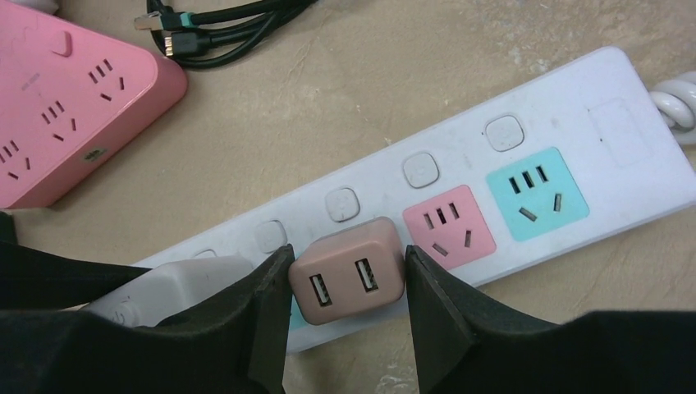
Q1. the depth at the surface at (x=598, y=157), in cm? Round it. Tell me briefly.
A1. Approximately 15 cm.

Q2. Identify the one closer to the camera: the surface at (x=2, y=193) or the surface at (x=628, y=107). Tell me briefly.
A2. The surface at (x=628, y=107), it seems.

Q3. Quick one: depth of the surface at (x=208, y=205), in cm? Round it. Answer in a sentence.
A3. It's about 23 cm away.

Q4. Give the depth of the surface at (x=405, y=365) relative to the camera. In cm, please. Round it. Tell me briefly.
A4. Estimated at 19 cm.

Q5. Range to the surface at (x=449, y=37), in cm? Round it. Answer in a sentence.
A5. The depth is 20 cm.

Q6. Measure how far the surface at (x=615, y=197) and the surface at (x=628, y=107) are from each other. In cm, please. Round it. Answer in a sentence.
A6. I get 4 cm.

